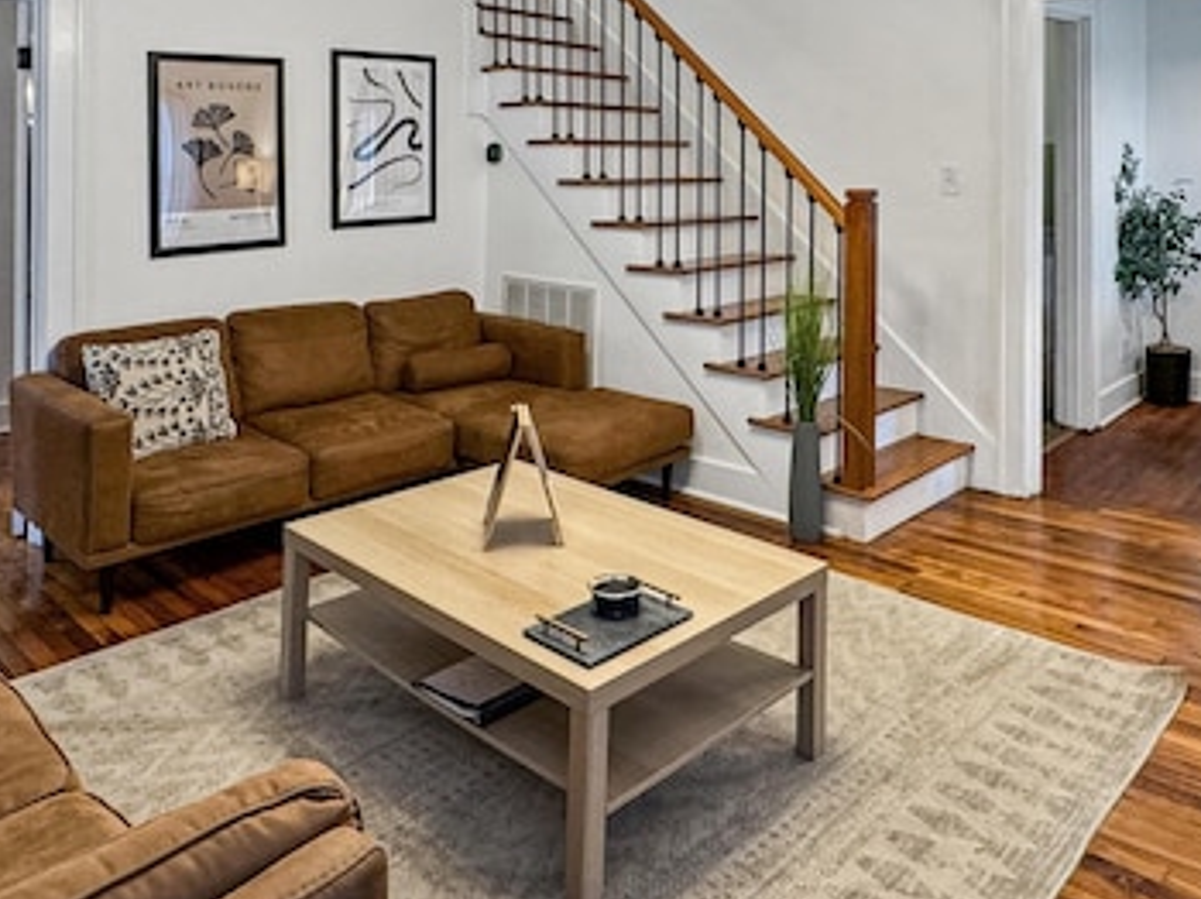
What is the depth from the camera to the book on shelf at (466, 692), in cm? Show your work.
Edges: (411, 687), (537, 694)
Real size across the line of sight: about 27.5 cm
Size in pixels = sqrt((537 - 411)^2 + (694 - 687)^2) = 126 px
Focal length: about 1040 px
Distance = focal length * real size / size in pixels = 1040 * 27.5 / 126 = 227.0 cm
